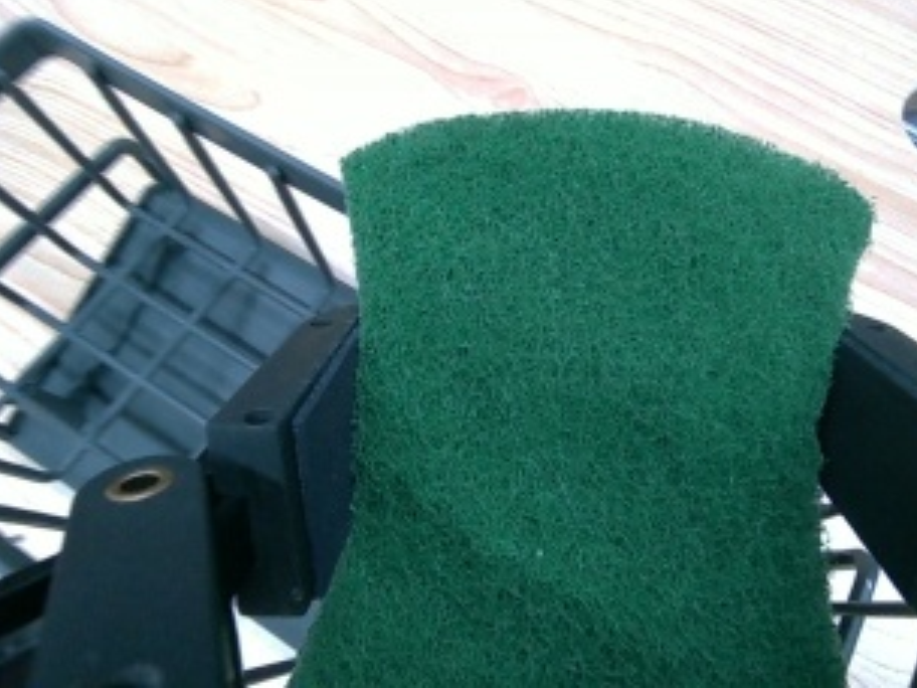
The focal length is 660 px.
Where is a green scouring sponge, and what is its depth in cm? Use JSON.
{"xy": [592, 402], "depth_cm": 8.1}
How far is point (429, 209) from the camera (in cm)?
8.5
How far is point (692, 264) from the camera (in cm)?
8.4
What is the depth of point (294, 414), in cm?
7.1
